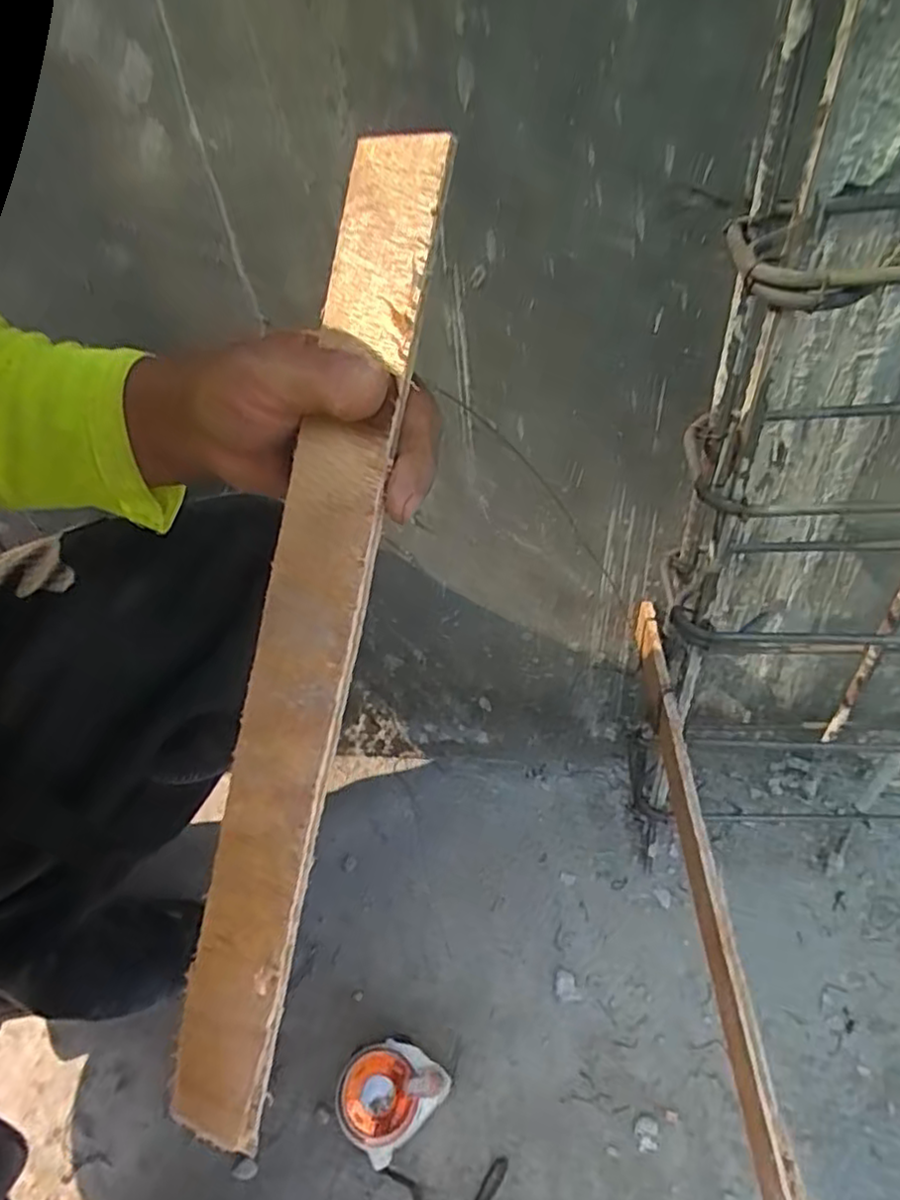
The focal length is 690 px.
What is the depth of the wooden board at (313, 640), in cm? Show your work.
Edges: (410, 132), (204, 1142)
True span: about 38.7 cm
Span in pixels = sqrt((410 - 204)^2 + (1142 - 132)^2) = 1031 px
Distance = focal length * true span / span in pixels = 690 * 38.7 / 1031 = 25.9 cm
